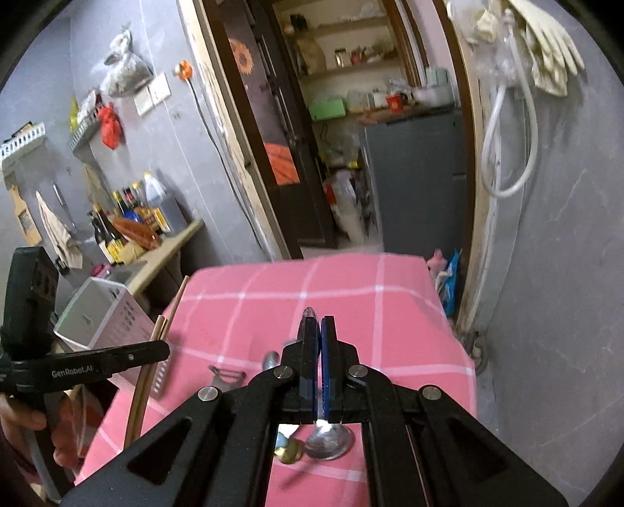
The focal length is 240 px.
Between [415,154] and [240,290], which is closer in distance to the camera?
[240,290]

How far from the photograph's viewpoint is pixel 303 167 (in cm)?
139.4

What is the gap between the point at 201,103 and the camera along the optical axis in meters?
0.529

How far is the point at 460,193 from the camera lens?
903 mm

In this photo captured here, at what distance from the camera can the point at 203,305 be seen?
377 mm

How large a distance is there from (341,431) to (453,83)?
132.5cm

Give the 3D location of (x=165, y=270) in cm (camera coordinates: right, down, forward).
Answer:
(-56.6, 2.9, 79.7)

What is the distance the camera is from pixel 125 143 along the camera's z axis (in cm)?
63.0

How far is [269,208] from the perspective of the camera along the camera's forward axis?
0.771m

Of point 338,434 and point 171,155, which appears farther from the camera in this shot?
point 171,155

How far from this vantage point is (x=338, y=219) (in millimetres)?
1657

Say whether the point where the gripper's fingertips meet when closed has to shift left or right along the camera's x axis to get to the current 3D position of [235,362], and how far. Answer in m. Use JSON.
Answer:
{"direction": "left", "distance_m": 0.102}

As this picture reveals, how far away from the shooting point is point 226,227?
79.7 cm

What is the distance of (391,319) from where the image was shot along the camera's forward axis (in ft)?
0.821

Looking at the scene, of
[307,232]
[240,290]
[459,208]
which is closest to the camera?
[240,290]

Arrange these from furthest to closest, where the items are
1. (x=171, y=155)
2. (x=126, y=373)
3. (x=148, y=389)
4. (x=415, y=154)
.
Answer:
(x=415, y=154) > (x=171, y=155) > (x=126, y=373) > (x=148, y=389)

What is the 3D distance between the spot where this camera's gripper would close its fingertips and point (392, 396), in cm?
7.0

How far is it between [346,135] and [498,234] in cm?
145.2

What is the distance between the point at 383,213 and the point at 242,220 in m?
0.613

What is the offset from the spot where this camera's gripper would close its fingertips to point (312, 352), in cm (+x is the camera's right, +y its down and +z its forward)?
(-0.2, -0.1, -3.9)

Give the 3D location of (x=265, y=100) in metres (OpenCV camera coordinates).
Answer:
(-0.286, -0.974, 1.184)

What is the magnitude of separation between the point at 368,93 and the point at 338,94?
240mm

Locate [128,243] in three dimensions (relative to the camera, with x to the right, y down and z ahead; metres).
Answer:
(-0.683, -0.072, 0.692)

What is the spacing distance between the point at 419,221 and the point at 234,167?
0.820m

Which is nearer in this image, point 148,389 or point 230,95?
point 148,389

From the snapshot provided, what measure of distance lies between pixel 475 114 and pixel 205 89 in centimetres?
75.4

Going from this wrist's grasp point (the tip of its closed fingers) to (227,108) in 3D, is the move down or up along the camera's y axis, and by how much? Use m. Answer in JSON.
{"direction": "up", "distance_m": 0.480}
